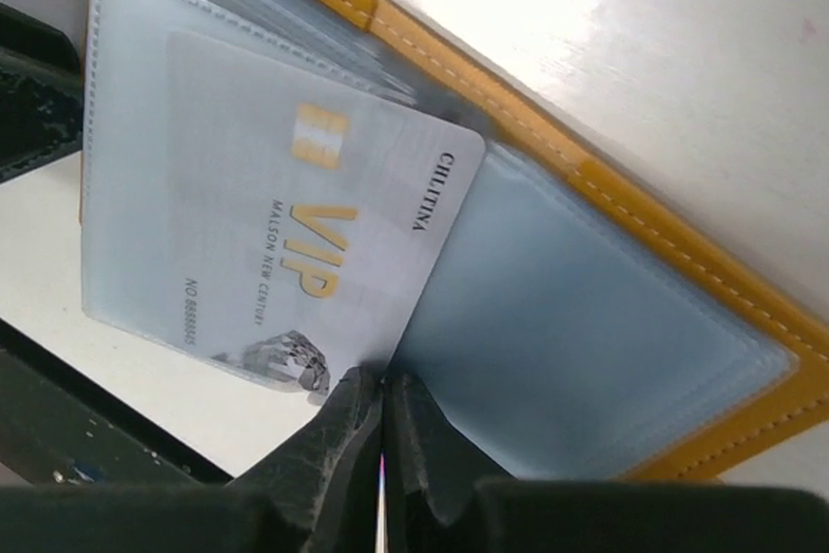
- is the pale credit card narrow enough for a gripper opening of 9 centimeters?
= Yes.
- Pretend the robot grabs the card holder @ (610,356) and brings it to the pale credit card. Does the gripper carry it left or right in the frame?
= left
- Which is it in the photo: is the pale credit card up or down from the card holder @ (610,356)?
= up
